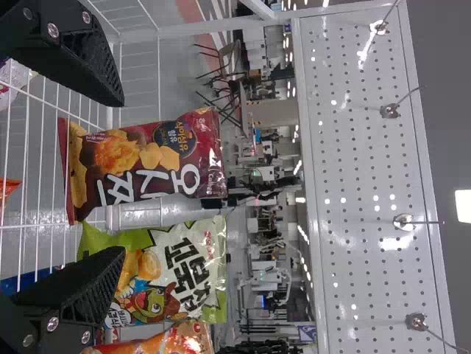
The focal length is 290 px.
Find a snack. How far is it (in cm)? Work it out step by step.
Location: (152, 160)
Opposite edges: (64, 171), (221, 153)
Size in pixels = sqrt((221 - 64)**2 + (171 - 153)**2) = 158 px
True size ~ 23.5 cm
Distance from the camera = focal length * true size / size in pixels = 290 * 23.5 / 158 = 43.1 cm
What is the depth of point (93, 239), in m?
0.424
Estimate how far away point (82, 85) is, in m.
0.129
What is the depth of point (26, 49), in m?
0.098
